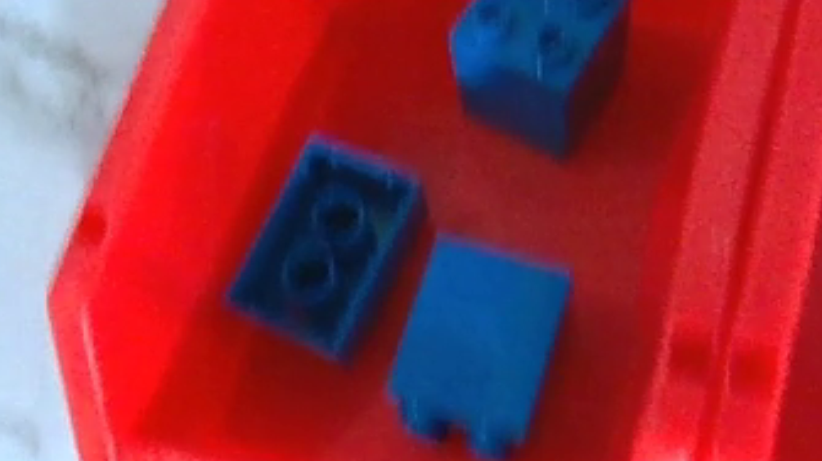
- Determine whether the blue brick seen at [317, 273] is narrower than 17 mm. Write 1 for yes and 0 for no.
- 0
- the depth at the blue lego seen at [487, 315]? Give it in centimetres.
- 21.2 cm.
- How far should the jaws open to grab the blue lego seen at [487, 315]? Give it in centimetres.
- I'd say 3.2 cm.
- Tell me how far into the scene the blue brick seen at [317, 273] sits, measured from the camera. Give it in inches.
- I'd say 9.4 in.
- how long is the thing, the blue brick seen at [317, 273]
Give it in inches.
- It's about 1.9 in long.
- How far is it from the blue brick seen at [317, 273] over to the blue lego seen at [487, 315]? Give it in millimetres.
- ~48 mm
